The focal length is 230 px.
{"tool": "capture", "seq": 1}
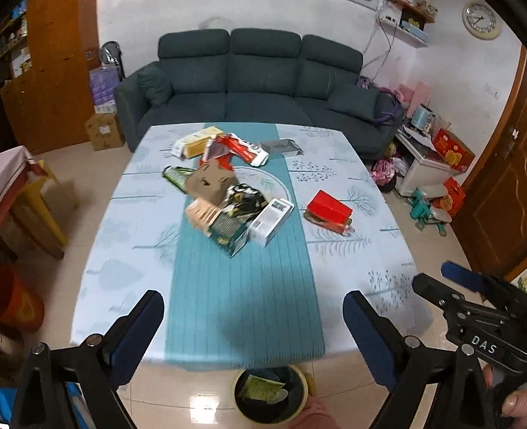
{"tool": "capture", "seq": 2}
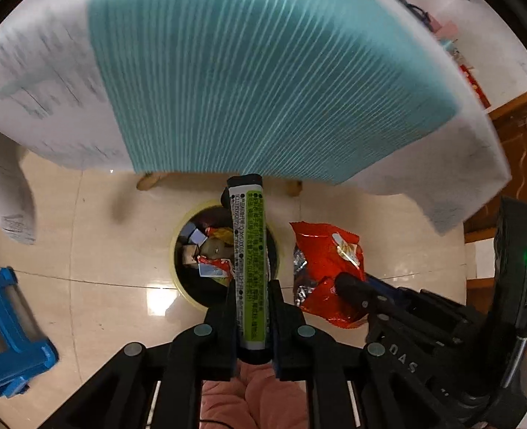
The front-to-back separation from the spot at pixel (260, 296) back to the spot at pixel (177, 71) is 21 millimetres.
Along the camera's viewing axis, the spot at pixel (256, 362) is 74 millimetres out.
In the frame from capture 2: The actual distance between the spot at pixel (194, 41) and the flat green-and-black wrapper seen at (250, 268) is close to 114 millimetres.
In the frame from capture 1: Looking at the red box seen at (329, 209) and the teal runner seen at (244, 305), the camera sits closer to the teal runner.
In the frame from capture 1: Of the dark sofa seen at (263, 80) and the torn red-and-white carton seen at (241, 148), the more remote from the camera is the dark sofa.
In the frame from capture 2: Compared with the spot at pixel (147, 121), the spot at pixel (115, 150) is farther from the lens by 27 millimetres.
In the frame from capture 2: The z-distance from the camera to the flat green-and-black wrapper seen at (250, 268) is 88 millimetres.
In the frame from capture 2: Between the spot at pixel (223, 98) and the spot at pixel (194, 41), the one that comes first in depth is the spot at pixel (194, 41).
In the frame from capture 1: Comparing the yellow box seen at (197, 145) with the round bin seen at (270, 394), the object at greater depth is the round bin.
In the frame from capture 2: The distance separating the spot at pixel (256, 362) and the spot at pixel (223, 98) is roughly 147 millimetres.
